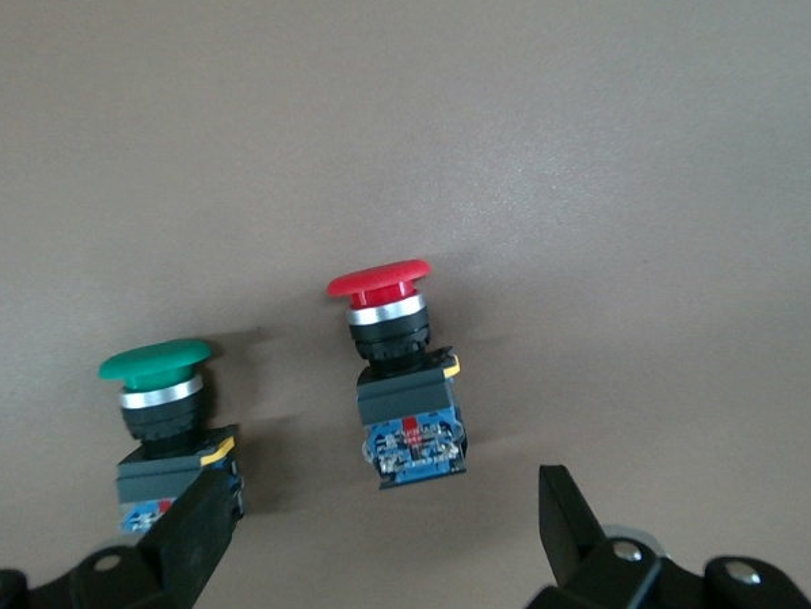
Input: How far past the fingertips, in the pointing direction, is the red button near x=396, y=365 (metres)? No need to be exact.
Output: 0.04 m
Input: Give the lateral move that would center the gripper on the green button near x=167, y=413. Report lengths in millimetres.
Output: 83 mm left
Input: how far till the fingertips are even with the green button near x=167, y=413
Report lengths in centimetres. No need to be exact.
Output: 3 cm
